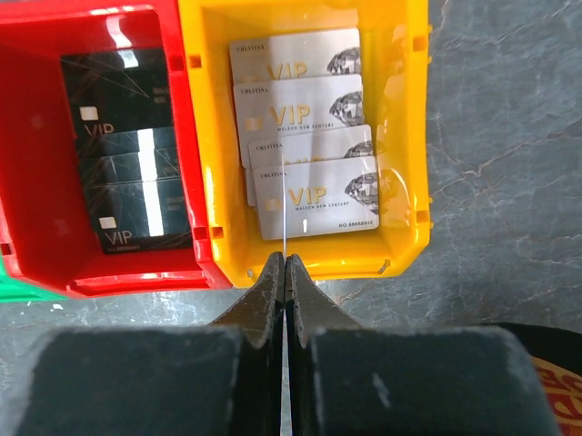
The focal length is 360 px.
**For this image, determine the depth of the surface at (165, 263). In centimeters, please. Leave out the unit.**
25

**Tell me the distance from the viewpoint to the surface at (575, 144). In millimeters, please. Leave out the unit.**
263

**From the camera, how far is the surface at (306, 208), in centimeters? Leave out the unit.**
26

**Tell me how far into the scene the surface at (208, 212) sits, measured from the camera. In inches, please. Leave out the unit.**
8

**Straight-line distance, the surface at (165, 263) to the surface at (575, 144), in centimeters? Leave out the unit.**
31

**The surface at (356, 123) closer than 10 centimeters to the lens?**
no

